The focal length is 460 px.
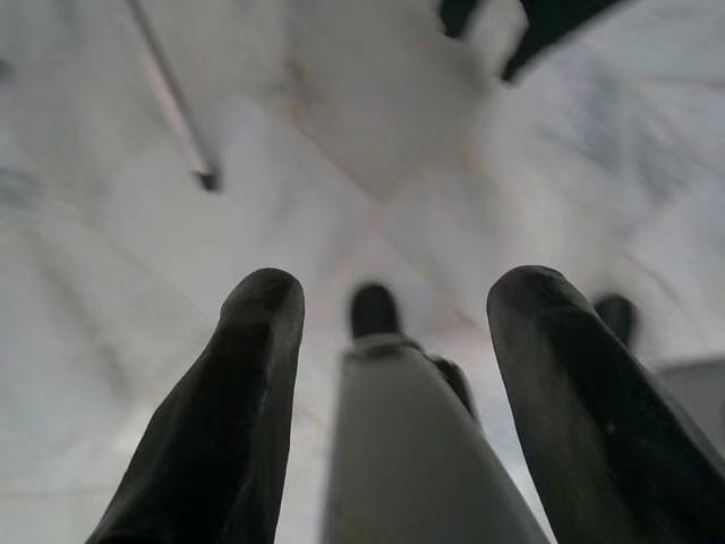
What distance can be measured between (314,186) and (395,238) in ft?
0.425

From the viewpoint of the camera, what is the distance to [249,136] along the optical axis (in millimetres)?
610

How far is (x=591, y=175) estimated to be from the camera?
23.36 inches

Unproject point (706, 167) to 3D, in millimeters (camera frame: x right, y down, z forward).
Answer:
(438, -140, 586)

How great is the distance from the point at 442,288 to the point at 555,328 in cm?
54.3

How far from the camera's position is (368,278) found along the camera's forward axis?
0.618 m

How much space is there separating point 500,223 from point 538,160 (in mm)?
96

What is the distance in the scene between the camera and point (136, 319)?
0.644m

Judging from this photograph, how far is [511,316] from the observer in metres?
0.093

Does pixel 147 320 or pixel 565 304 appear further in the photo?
pixel 147 320

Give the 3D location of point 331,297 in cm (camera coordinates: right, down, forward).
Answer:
(-4.7, 3.0, 62.4)

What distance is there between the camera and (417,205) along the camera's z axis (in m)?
0.606

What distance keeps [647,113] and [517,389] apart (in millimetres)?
628

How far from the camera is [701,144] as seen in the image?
0.584 m

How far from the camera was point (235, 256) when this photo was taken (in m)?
0.627

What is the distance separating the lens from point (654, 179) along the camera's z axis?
0.591m

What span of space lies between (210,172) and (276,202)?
93 mm

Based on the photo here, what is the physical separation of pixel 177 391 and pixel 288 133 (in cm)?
58.3

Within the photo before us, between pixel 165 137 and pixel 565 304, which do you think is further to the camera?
pixel 165 137

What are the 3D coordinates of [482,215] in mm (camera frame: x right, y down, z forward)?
(153, -78, 603)
